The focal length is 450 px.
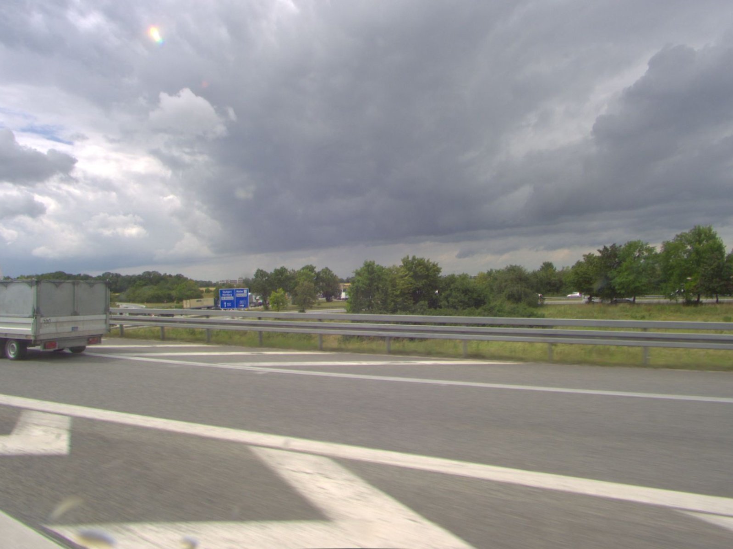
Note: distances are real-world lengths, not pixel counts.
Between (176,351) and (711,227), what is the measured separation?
9440 centimetres

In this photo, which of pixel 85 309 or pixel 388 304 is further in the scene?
pixel 388 304

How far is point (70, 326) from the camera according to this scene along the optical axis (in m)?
9.64

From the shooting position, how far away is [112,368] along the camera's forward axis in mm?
8732

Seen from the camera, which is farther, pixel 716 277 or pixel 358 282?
pixel 716 277

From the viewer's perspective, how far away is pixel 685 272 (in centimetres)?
8122

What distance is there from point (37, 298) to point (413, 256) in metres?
59.1

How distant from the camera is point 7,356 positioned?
32.6 ft

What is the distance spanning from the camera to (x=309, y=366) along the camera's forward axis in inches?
365

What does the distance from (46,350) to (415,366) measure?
9.48 m

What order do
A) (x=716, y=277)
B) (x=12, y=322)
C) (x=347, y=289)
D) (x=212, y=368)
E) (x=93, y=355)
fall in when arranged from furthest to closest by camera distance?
(x=716, y=277) → (x=347, y=289) → (x=93, y=355) → (x=12, y=322) → (x=212, y=368)

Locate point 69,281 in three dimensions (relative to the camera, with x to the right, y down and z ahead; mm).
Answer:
(-6519, 141, 9689)

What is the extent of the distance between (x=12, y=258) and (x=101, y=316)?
4.84 meters

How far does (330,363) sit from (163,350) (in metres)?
4.85

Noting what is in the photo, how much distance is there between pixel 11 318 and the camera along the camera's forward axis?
978cm

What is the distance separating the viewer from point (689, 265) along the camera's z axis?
7931cm

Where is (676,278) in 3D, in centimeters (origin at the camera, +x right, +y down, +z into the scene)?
(5414, 65, 8025)

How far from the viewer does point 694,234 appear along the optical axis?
8123 centimetres

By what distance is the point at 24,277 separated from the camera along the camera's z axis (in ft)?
36.0

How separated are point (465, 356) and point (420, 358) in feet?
4.56

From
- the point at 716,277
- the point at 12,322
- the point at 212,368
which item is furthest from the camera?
the point at 716,277

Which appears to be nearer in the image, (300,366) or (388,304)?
(300,366)

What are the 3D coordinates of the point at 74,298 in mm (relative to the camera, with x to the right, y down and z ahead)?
(-6468, 517, 9750)
